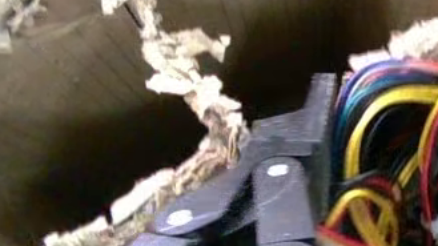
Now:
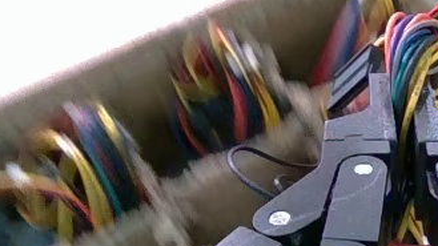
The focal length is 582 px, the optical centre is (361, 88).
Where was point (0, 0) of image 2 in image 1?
out of view
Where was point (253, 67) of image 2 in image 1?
out of view
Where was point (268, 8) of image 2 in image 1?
out of view
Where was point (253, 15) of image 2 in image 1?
out of view
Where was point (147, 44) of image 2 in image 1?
out of view
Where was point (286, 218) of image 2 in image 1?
on the gripper
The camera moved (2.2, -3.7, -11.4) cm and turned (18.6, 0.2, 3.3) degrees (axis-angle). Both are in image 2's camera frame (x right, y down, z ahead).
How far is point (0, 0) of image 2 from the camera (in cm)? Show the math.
Same point in image 1: out of view, so can't triangulate
Depth: about 69.6 cm
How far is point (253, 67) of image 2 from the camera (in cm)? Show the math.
Same point in image 1: out of view, so can't triangulate
Depth: about 30.2 cm
